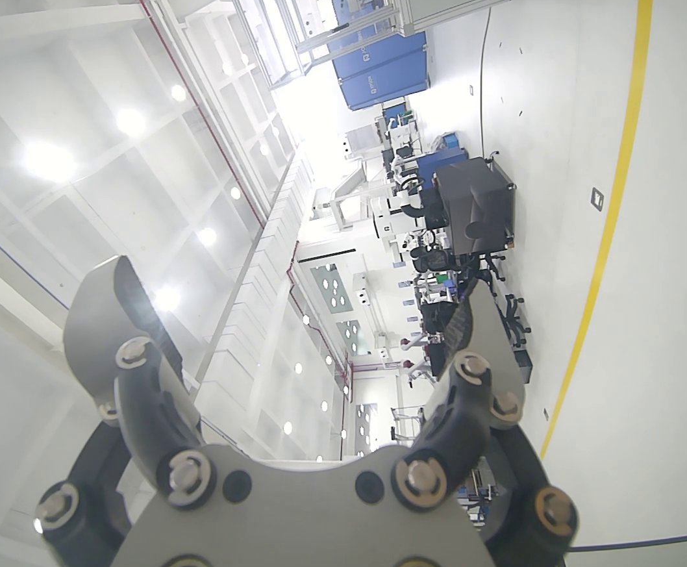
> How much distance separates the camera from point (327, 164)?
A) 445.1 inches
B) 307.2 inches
B
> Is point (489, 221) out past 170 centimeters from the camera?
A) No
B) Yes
B
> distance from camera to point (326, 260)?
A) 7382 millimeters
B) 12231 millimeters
A
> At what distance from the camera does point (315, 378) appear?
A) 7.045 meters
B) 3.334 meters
A
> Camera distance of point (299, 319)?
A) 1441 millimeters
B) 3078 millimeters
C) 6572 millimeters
C
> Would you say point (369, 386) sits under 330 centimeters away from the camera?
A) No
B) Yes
A
